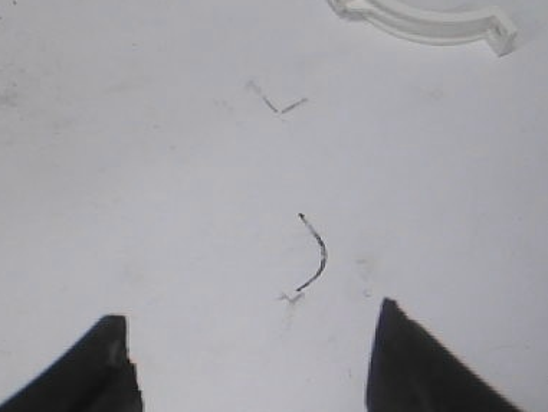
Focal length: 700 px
[INFO] the surface at column 25, row 6 camera distance: 42 centimetres
[INFO] the surface at column 62, row 368 vs the surface at column 386, row 163 closest: The surface at column 62, row 368
[INFO] the surface at column 215, row 10 rearward offset from the surface at column 374, row 304: 8 centimetres
[INFO] the surface at column 25, row 6 distance from the surface at column 215, row 10: 11 centimetres
[INFO] camera range to the surface at column 6, row 0: 42 centimetres
[INFO] the surface at column 99, row 56 camera depth: 40 centimetres
